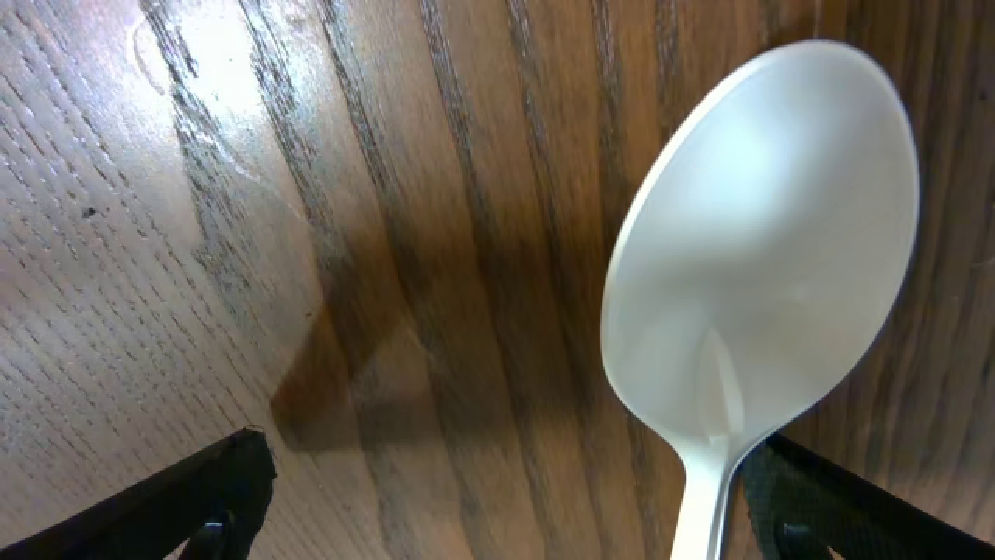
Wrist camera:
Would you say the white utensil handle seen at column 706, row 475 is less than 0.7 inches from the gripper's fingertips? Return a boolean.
false
